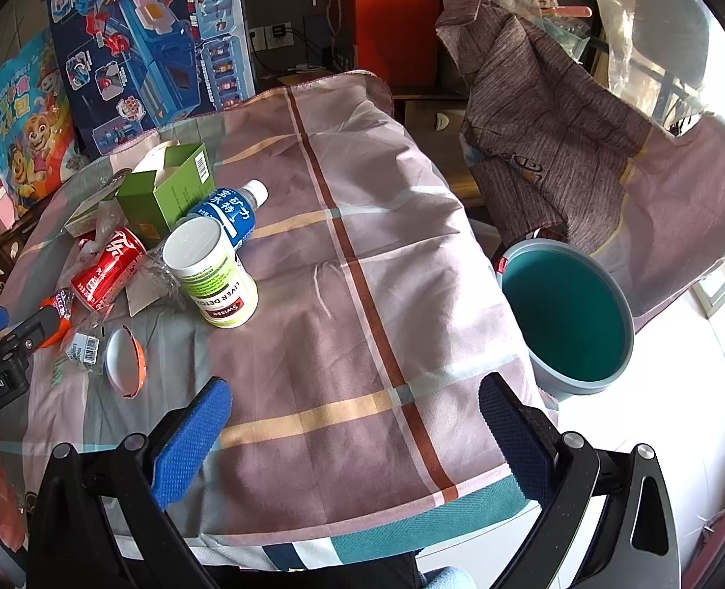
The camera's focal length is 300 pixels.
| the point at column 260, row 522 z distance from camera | 14 centimeters |
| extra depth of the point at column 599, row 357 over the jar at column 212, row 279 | 15 centimeters |
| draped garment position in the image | column 546, row 125 |
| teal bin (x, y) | column 569, row 316 |
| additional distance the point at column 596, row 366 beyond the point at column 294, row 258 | 5 centimeters |
